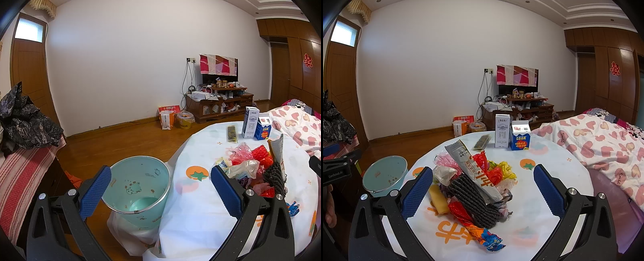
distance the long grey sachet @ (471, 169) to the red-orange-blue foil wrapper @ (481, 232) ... 4.7 inches
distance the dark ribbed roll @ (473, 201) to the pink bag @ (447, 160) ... 4.6 inches
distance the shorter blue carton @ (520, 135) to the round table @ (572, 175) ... 9.5 inches
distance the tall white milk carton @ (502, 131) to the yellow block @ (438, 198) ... 13.0 inches
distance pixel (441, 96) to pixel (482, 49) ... 43.6 inches
